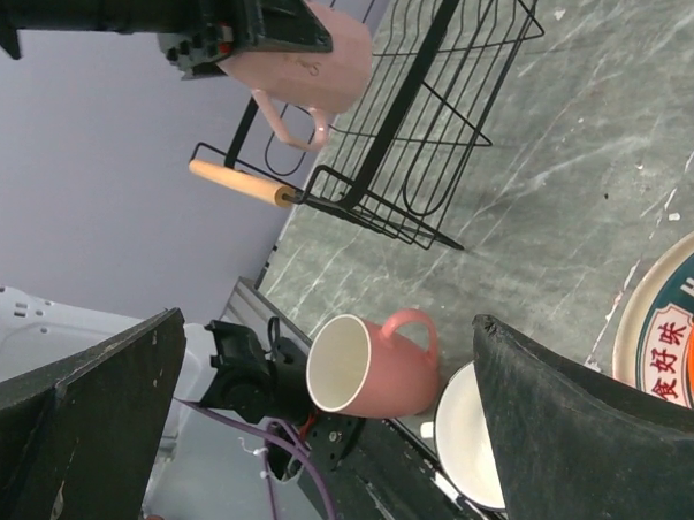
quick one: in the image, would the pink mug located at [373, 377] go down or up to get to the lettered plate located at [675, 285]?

up

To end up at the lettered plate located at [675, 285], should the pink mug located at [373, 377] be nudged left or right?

right

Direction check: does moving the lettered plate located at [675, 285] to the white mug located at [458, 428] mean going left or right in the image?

left

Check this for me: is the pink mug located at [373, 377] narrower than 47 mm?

nope

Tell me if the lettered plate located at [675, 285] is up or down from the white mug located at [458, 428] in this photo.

up

